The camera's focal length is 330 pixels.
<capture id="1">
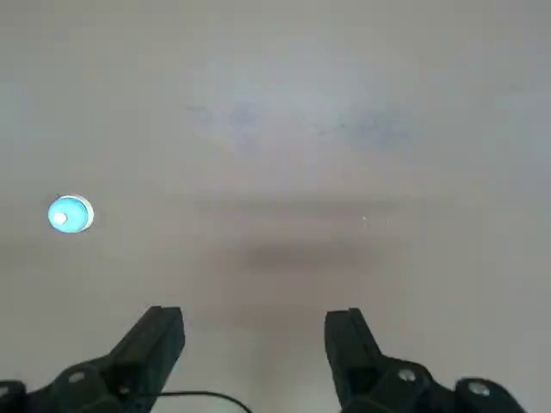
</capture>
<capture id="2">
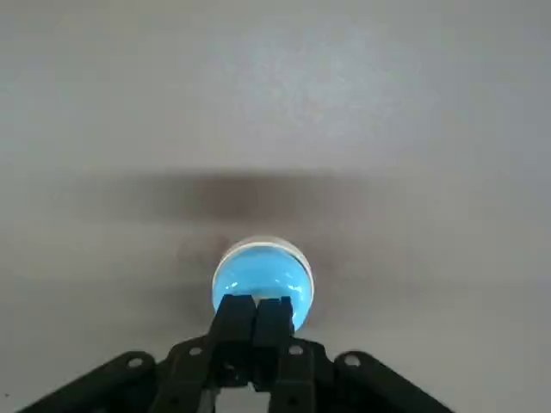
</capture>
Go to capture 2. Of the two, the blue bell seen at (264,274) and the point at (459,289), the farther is the point at (459,289).
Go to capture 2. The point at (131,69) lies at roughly 0.187 m from the camera.
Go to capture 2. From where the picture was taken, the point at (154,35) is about 0.184 m away.
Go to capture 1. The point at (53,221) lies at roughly 0.531 m from the camera.
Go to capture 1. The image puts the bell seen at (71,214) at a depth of 0.533 m.
